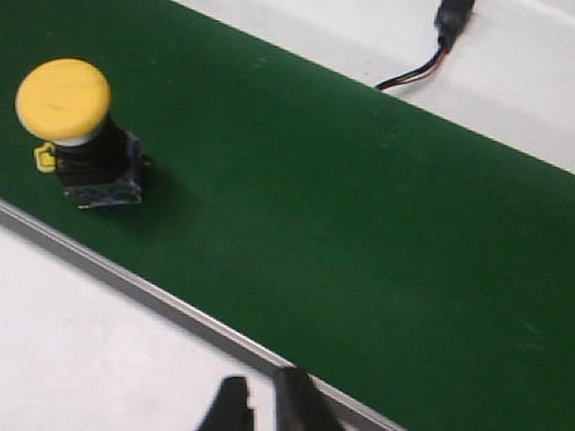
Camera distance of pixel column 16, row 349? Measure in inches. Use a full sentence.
Relative to the camera, pixel column 16, row 349 sits at a depth of 14.5 in.
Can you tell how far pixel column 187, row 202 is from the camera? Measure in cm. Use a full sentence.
From the viewpoint of this photo, pixel column 187, row 202 is 32.7 cm away.
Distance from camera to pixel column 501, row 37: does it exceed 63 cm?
No.
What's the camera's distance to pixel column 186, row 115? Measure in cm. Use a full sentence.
Looking through the camera, pixel column 186, row 115 is about 34.8 cm away.
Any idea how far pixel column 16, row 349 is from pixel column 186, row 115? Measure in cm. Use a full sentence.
Pixel column 16, row 349 and pixel column 186, row 115 are 16.2 cm apart.
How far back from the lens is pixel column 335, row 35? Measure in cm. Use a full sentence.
The camera is separated from pixel column 335, row 35 by 45.0 cm.
